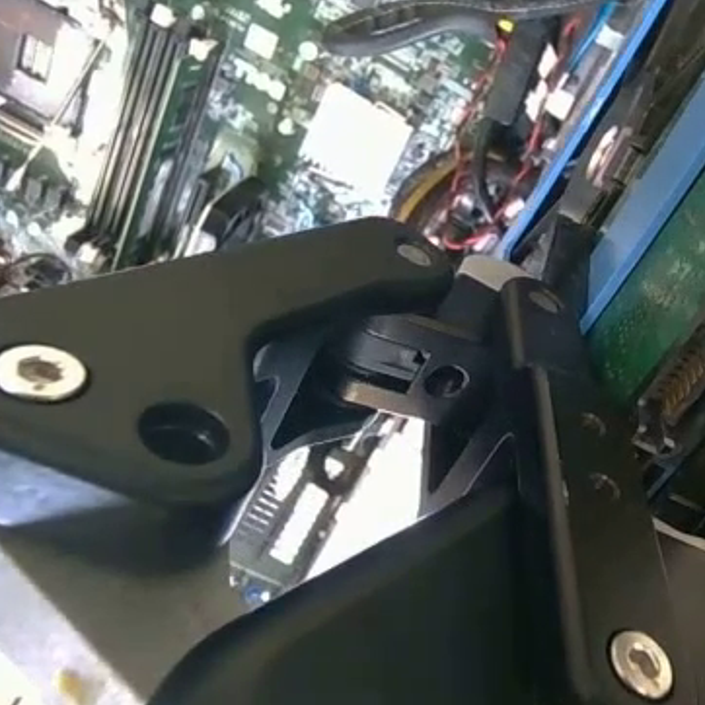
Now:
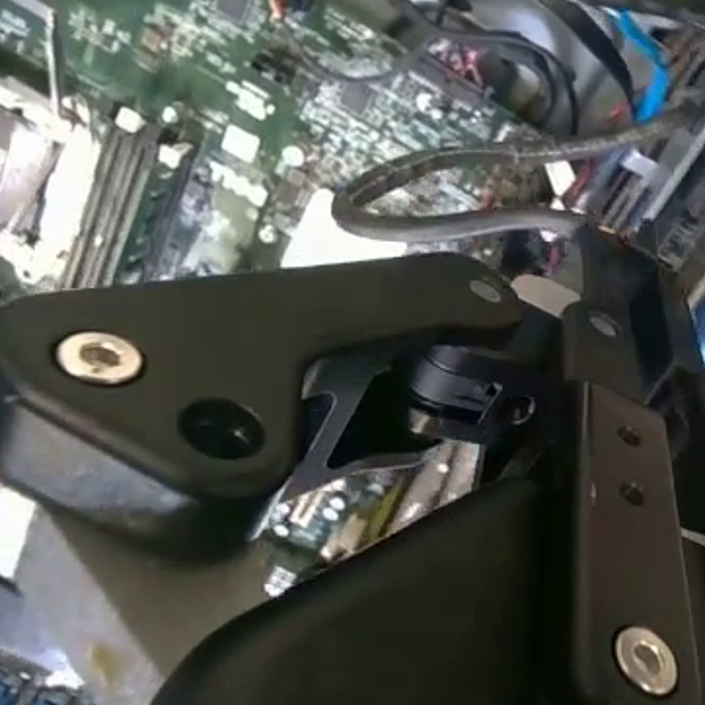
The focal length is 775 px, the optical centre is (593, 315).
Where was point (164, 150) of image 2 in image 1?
[194, 44]
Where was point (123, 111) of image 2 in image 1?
[157, 8]
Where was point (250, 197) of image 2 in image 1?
[270, 92]
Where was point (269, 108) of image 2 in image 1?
[286, 7]
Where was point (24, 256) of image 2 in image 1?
[68, 147]
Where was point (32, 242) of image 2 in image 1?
[75, 134]
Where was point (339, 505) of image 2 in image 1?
hidden
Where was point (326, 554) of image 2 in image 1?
hidden
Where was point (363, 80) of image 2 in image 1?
out of view
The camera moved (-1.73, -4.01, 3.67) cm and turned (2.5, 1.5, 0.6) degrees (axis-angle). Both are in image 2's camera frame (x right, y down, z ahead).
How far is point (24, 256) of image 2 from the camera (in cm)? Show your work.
In image 1: (68, 147)
Lens distortion: too large to triangulate
Estimated depth ≈ 36.5 cm
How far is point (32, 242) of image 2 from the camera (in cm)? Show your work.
In image 1: (75, 134)
Lens distortion: too large to triangulate
Estimated depth ≈ 36.2 cm
